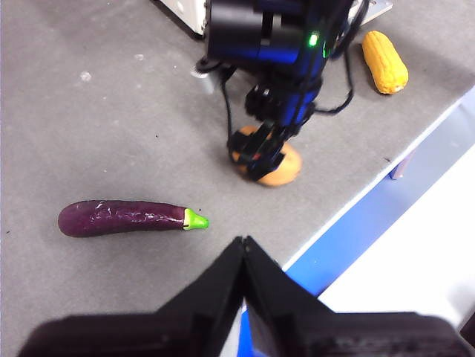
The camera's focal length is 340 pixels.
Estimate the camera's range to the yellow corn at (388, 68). The yellow corn at (388, 68) sits about 50cm away.
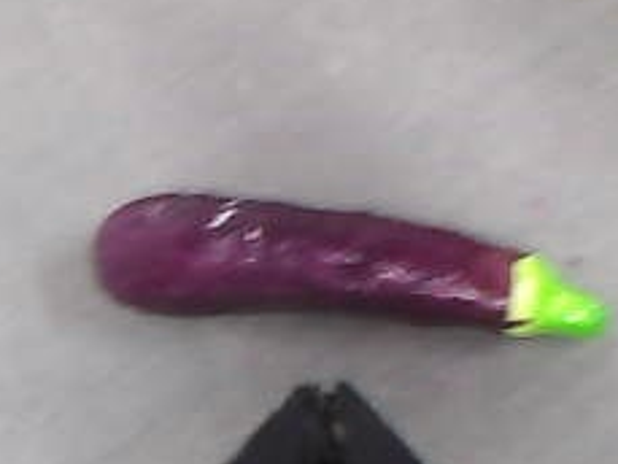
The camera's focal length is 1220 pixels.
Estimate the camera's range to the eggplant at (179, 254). The eggplant at (179, 254) sits about 39cm away.
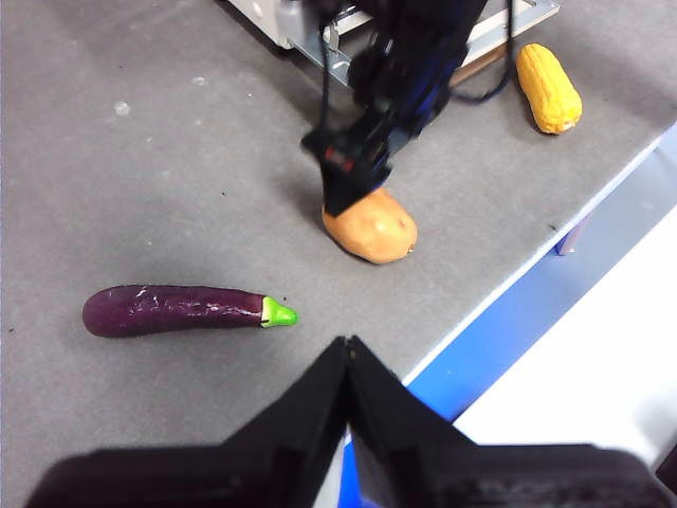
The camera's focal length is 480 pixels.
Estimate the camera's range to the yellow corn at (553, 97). The yellow corn at (553, 97) sits about 50cm away.
